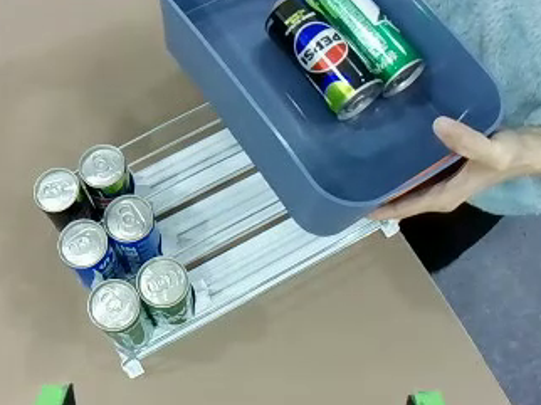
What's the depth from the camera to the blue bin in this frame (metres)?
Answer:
0.523 m.
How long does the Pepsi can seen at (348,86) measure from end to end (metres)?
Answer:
0.123 m.
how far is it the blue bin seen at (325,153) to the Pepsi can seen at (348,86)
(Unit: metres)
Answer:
0.065 m.
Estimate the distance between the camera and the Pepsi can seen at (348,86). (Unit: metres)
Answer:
0.488 m.
